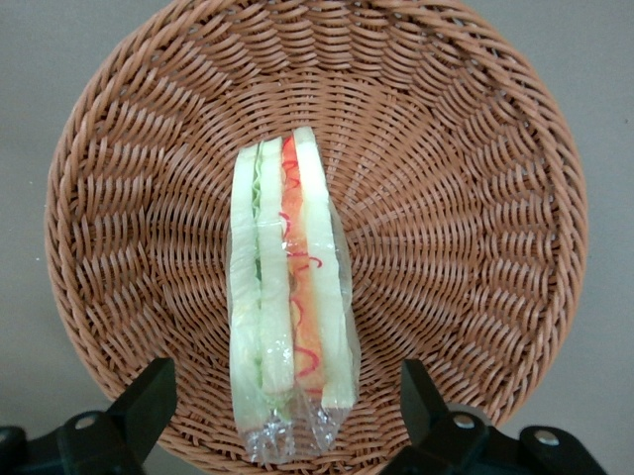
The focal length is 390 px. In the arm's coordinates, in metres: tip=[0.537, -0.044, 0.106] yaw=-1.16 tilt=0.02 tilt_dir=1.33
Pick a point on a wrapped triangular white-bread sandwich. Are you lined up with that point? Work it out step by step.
Wrapped triangular white-bread sandwich: pixel (288, 308)
Spot straight below the gripper: (291, 365)
Error right in the image ≈ 0.000 m
Error up in the image ≈ 0.027 m
Image right, in the arm's axes = (cos(yaw), sin(yaw)) = (cos(-1.16), sin(-1.16)) = (0.399, -0.917)
Image up, in the arm's axes = (-sin(yaw), cos(yaw)) = (0.917, 0.399)
Move = error right · image right + error up · image up = 0.000 · (0.399, -0.917) + 0.027 · (0.917, 0.399) = (0.025, 0.011) m
New position = tip + move = (0.537, -0.044) + (0.025, 0.011) = (0.562, -0.033) m
Distance to move = √(0.025² + 0.011²) = 0.027 m
Lined up (within 0.02 m)? 0.027 ≥ 0.02, so no
